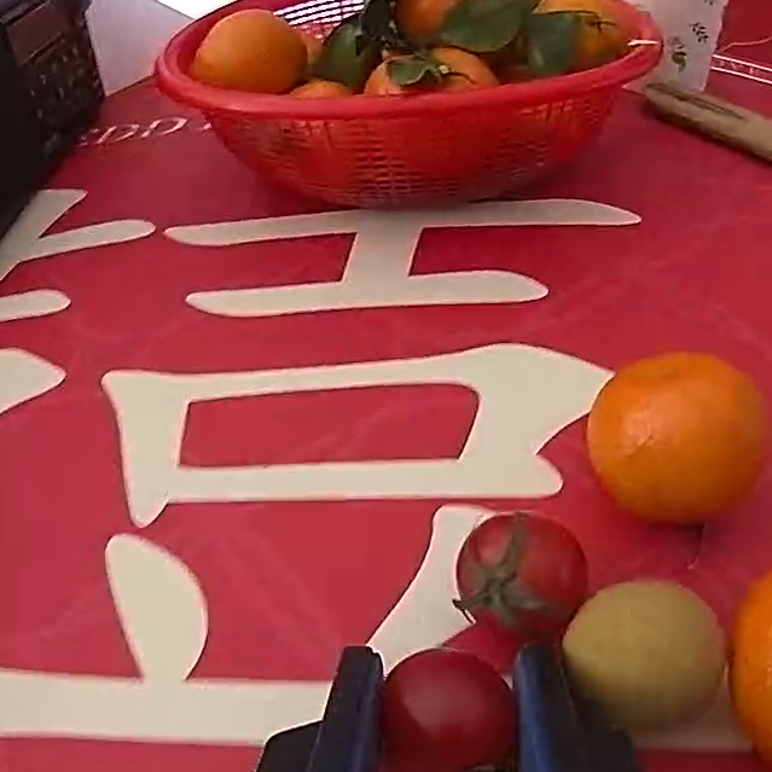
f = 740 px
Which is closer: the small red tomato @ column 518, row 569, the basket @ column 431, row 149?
The small red tomato
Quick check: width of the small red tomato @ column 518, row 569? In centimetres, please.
2.2 cm
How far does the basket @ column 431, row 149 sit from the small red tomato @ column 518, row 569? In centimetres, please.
12.5 cm
